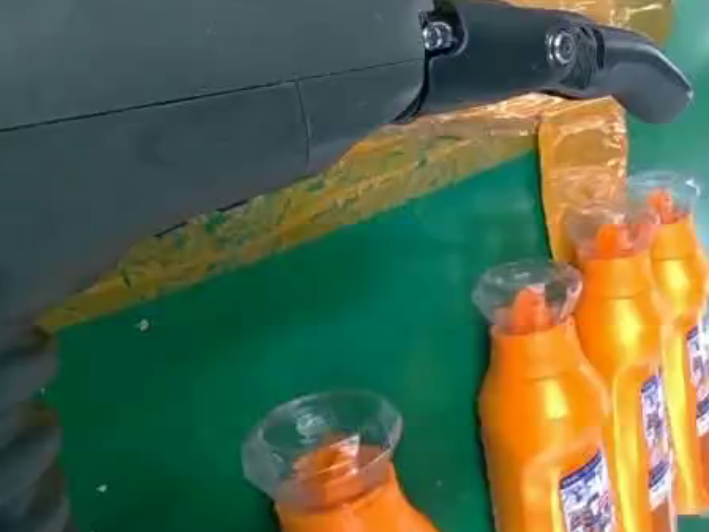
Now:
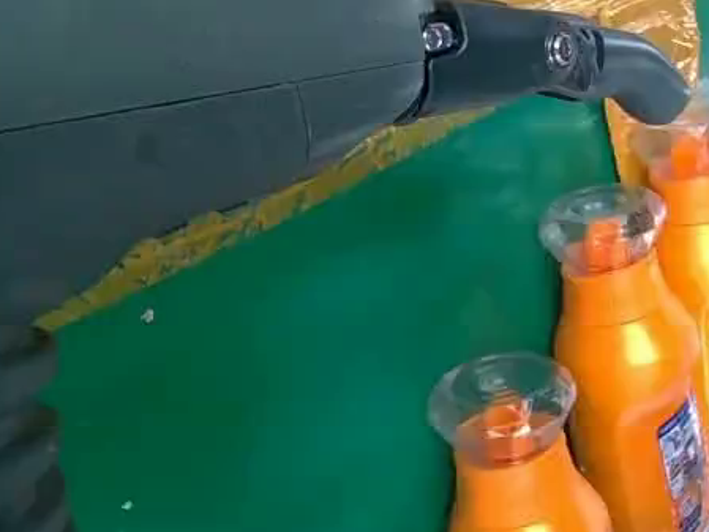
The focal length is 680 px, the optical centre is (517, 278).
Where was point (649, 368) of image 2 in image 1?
[559, 423]
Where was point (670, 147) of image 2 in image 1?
[595, 231]
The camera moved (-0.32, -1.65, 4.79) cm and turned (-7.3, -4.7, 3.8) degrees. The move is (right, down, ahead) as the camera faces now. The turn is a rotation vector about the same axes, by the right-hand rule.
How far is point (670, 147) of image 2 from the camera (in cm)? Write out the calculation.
Match in image 1: (595, 231)
Lens distortion: small
Without the rotation = (595, 231) rotated by (7.3, 4.7, -3.8) degrees = (648, 134)
Parallax in x = 648 - 670 = -22 px
Pixels from centre = 648 - 517 = 131 px
Depth = (focal length · move right - pixels from centre · move ahead) / parallax = (680 · (-0.32) - 131 · 4.79) / (-22) = (-217.6 - 627.49) / (-22) = -845.09 / (-22) = 38.4 cm
